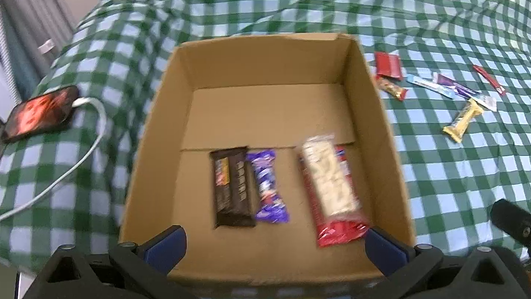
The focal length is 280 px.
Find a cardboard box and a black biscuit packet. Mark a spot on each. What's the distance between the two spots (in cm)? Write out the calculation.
Cardboard box: pixel (280, 90), depth ≈ 44.7 cm
Black biscuit packet: pixel (232, 204), depth ≈ 32.9 cm
Difference in the image plane ≈ 17.9 cm
Depth difference = 44.7 - 32.9 = 11.8 cm
Straight-line distance = sqrt(difference in the image plane^2 + depth difference^2) = sqrt(17.9^2 + 11.8^2) = 21.4 cm
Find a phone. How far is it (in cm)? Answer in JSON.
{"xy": [43, 113], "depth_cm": 27.4}
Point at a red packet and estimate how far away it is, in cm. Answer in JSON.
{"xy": [387, 63], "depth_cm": 49.6}
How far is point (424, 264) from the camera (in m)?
0.079
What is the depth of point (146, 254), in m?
0.097
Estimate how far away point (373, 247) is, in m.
0.124
